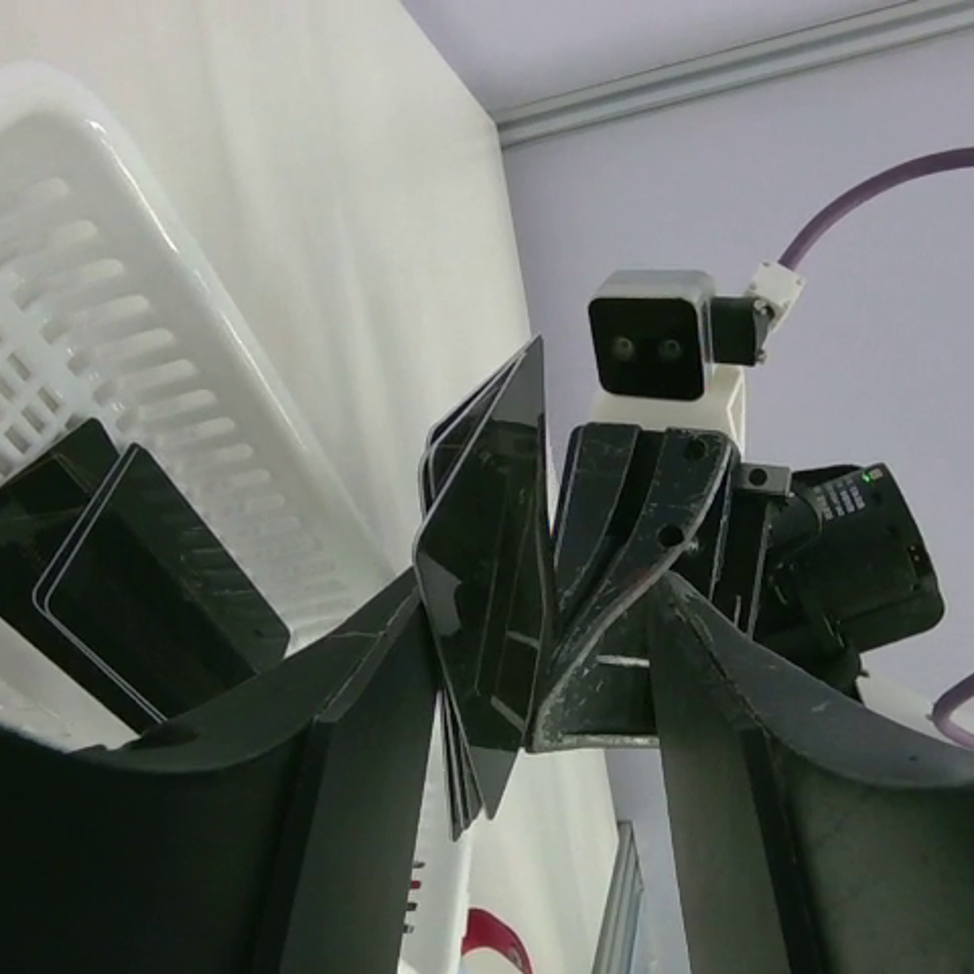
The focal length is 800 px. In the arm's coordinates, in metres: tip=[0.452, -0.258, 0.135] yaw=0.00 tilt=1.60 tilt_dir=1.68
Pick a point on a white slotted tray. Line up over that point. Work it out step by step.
White slotted tray: at (49, 299)
Where the gripper would land: (68, 681)
Offset right in the picture ~ -0.057 m
Offset up in the picture ~ 0.069 m
Picture right, in the arm's axes = (cos(yaw), sin(yaw)) = (cos(0.00), sin(0.00)) = (1.000, 0.000)
Picture up, in the arm's axes = (-sin(yaw), cos(yaw)) = (0.000, 1.000)
Move = offset right * picture right + offset up * picture up = -0.057 * (1.000, 0.000) + 0.069 * (0.000, 1.000) = (-0.057, 0.069) m
New position = tip + move = (0.452, -0.258) + (-0.057, 0.069) = (0.395, -0.189) m
Length of the move = sqrt((-0.057)**2 + 0.069**2) = 0.089 m
Lined up before moving (within 0.02 m)? 0.089 >= 0.02, so no
